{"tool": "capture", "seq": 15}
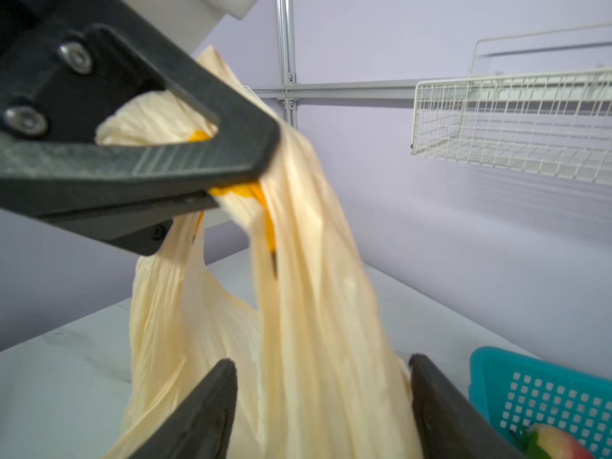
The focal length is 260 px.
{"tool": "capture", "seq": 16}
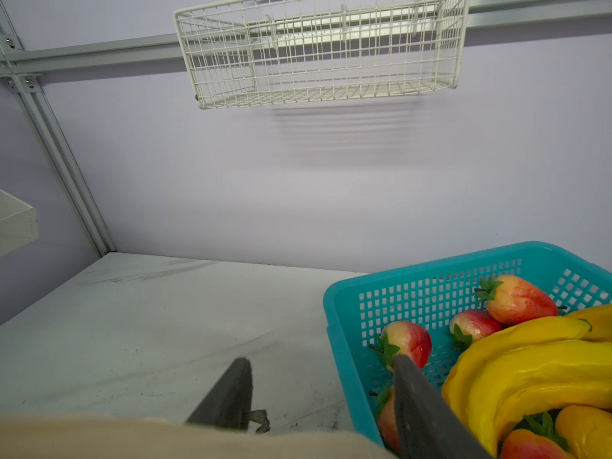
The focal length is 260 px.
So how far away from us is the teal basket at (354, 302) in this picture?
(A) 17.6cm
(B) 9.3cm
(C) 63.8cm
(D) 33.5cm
D

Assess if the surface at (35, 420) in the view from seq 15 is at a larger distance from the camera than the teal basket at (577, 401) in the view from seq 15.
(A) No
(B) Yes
B

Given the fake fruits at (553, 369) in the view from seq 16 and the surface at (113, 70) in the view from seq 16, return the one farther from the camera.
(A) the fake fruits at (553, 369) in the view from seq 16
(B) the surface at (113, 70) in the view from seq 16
B

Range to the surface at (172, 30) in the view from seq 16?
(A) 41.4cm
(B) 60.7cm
A

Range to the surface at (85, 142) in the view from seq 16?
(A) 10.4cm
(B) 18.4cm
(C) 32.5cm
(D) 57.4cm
D

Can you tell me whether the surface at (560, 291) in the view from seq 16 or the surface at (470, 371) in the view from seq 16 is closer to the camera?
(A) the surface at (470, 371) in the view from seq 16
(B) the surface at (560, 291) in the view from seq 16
A

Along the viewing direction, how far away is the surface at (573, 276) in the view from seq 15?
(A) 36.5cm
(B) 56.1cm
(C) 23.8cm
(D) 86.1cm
A

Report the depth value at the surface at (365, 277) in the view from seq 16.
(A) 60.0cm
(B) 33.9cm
B

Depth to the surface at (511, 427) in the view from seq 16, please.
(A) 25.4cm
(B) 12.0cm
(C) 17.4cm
A

